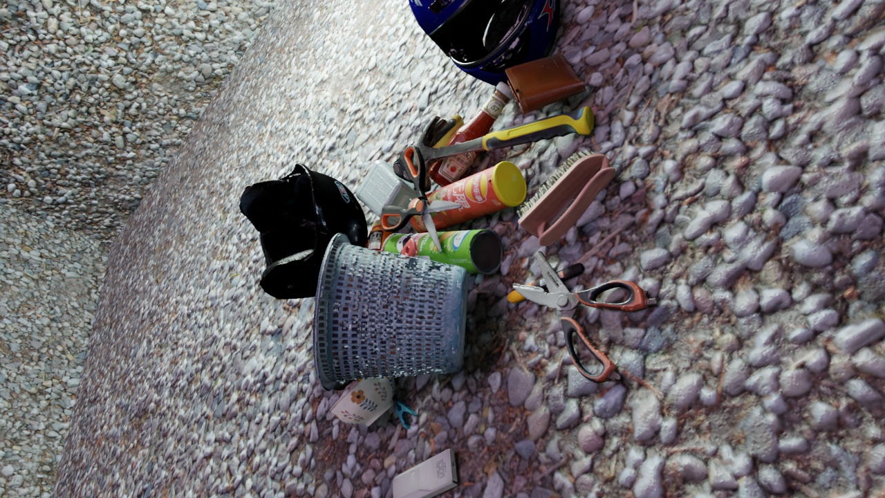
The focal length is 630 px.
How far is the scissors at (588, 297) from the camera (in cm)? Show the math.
Opposite edges: (537, 252), (606, 380)
Actual size parallel to the image plane ≈ 18.5 cm
Size in the image = sqrt((606 - 537)^2 + (380 - 252)^2) = 145 px
Distance = focal length * actual size / size in the image = 630 * 18.5 / 145 = 80.4 cm
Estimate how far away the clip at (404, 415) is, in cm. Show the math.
Opposite edges: (395, 401), (416, 416)
Actual size parallel to the image plane ≈ 4.0 cm
Size in the image = sqrt((416 - 395)^2 + (416 - 401)^2) = 26 px
Distance = focal length * actual size / size in the image = 630 * 4.0 / 26 = 96.9 cm
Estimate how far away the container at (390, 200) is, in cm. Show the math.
Opposite edges: (367, 172), (414, 215)
Actual size parallel to the image plane ≈ 12.1 cm
Size in the image = sqrt((414 - 367)^2 + (215 - 172)^2) = 64 px
Distance = focal length * actual size / size in the image = 630 * 12.1 / 64 = 119.1 cm
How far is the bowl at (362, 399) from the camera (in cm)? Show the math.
Opposite edges: (341, 421), (391, 377)
Actual size parallel to the image plane ≈ 10.7 cm
Size in the image = sqrt((391 - 341)^2 + (421 - 377)^2) = 67 px
Distance = focal length * actual size / size in the image = 630 * 10.7 / 67 = 100.6 cm
